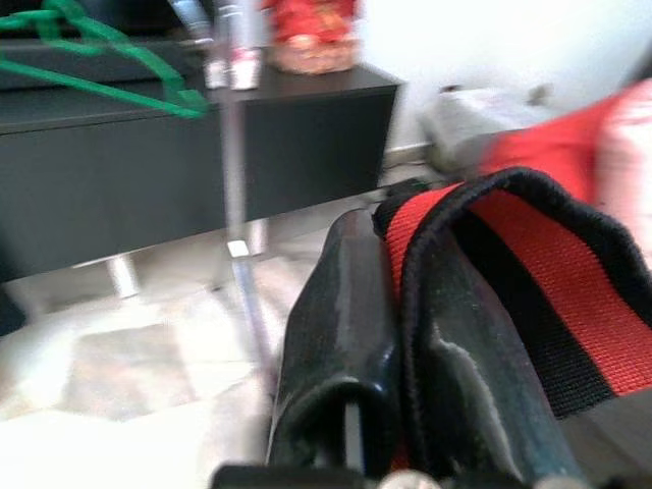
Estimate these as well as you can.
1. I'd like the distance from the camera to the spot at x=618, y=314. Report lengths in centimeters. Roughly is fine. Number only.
8
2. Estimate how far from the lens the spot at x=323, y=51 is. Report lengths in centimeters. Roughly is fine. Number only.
106
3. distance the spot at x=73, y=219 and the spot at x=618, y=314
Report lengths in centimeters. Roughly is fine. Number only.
97
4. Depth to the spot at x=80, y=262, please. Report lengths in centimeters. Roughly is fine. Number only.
91
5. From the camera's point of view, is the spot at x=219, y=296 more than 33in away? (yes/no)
yes
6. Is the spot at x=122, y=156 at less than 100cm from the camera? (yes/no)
yes
